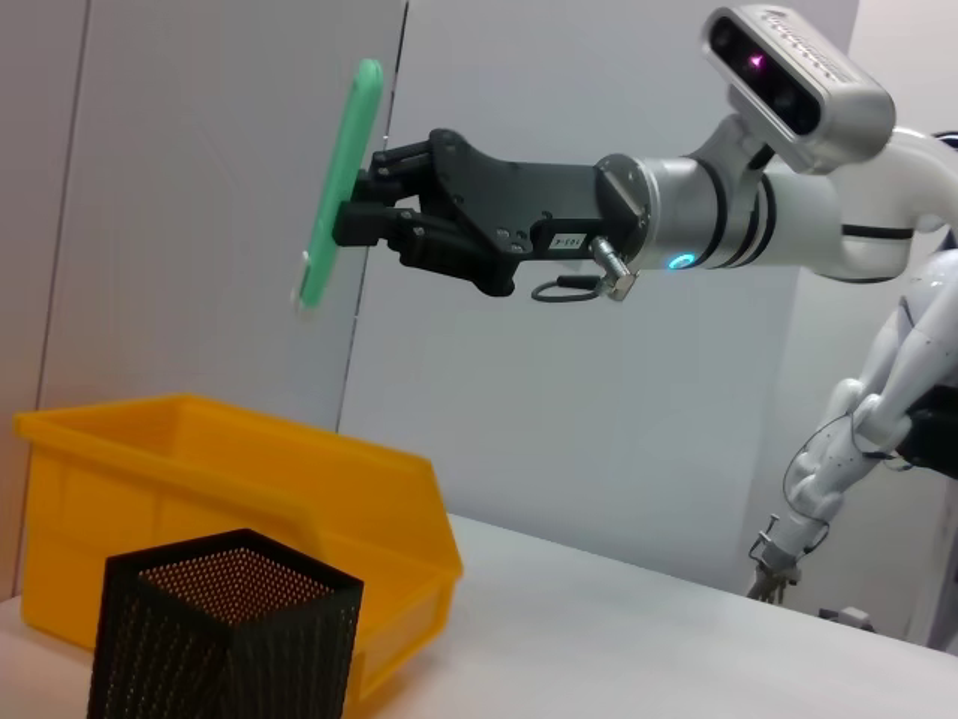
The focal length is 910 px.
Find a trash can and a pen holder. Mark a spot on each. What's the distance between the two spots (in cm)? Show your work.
Trash can: pixel (225, 495), depth: about 44.0 cm
Pen holder: pixel (225, 637), depth: about 31.3 cm
Offset in the image plane: about 4.5 cm
Depth offset = 44.0 - 31.3 = 12.7 cm
Straight-line distance = sqrt(offset in the image plane^2 + depth offset^2) = sqrt(4.5^2 + 12.7^2) = 13.5 cm
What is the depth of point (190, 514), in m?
0.455
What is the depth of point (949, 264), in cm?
189.4
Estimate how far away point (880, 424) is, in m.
1.857
